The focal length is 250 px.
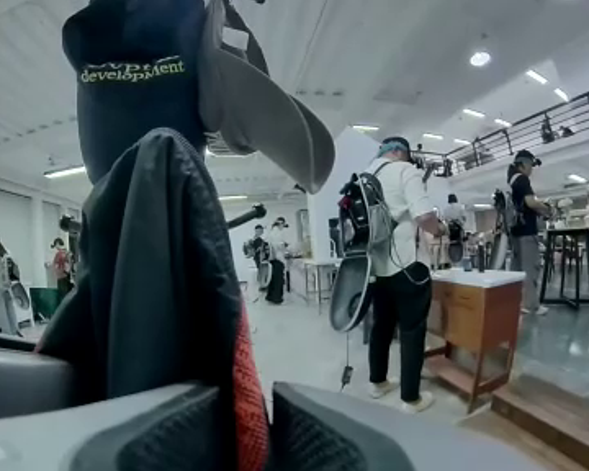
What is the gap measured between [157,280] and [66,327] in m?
0.056

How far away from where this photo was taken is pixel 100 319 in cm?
8.0

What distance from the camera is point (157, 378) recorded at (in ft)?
0.262

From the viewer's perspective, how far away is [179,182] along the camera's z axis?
87mm

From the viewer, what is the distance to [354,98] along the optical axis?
313.8cm

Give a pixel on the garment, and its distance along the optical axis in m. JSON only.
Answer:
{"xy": [154, 270], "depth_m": 0.087}

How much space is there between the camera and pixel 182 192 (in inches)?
3.42

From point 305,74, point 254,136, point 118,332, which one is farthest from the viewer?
point 305,74

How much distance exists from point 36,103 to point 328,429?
3708mm

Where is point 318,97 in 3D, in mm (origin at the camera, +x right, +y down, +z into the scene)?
(349, -1775, 3046)

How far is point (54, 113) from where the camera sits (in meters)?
2.013

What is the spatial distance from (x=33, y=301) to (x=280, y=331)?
4508 mm

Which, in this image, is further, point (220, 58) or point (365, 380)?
point (365, 380)

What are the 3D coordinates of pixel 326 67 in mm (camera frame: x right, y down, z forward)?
(404, -1831, 2507)

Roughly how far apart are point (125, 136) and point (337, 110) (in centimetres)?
368.9

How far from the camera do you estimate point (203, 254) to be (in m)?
0.098

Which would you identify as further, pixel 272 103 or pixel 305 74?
pixel 305 74

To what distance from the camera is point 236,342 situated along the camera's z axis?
91mm
